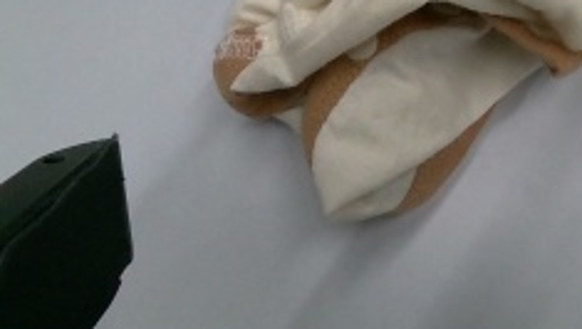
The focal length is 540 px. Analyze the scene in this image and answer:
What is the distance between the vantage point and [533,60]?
0.447 feet

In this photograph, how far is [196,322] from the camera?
0.457 ft

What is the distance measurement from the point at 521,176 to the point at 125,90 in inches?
4.68

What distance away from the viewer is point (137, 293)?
0.145 metres

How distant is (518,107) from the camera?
14.6cm

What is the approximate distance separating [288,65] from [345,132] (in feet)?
0.071

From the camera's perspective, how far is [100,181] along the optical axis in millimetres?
85

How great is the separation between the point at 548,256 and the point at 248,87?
8.8 centimetres

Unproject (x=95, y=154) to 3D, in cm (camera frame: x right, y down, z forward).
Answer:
(-3.0, -0.2, 8.6)

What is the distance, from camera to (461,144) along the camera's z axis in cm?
13.7

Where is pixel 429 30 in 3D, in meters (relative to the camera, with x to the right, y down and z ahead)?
(0.034, -0.033, 0.128)

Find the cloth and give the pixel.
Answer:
(432, 13)

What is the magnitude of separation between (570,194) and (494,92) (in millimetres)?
34

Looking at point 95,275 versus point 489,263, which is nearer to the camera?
point 95,275

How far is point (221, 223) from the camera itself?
14.8cm

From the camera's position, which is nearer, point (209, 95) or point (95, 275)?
point (95, 275)

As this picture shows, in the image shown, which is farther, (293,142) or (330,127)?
(293,142)

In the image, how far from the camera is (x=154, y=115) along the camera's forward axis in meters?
0.164
